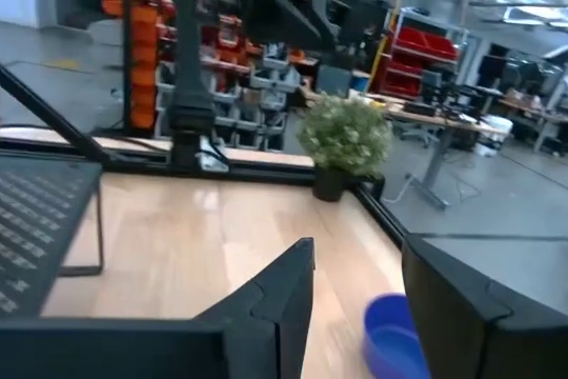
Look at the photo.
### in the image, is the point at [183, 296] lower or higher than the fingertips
lower

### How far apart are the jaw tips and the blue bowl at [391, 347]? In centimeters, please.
35.2

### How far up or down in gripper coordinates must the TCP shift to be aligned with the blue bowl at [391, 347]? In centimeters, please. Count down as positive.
26.7

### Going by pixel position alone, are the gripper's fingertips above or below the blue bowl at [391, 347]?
above

